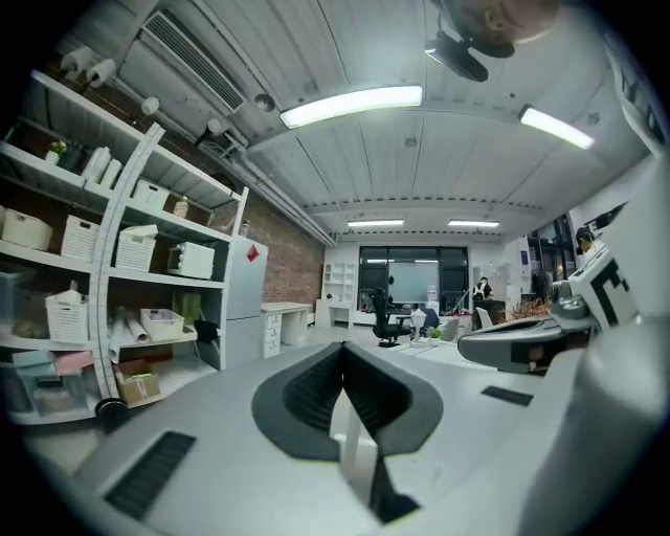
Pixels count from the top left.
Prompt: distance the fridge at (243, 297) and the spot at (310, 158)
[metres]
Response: 2.01 m

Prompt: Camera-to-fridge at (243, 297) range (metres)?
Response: 1.44 m

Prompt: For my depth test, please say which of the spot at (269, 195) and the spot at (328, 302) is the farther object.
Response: the spot at (328, 302)

